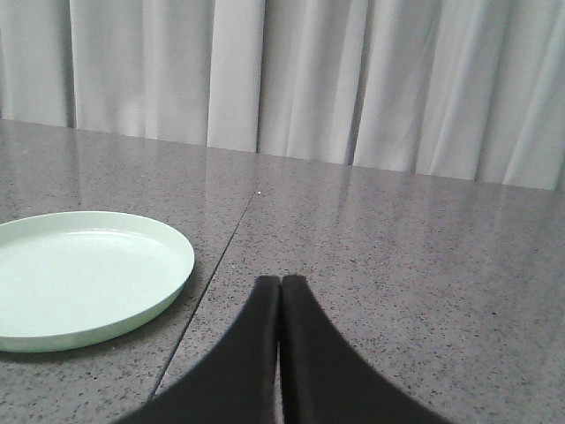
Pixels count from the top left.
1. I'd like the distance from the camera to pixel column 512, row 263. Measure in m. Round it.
0.46
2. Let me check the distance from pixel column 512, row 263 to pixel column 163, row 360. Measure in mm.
369
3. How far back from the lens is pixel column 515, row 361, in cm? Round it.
31
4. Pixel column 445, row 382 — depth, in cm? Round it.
29
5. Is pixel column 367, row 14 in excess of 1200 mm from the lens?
no
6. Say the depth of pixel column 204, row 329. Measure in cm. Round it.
31
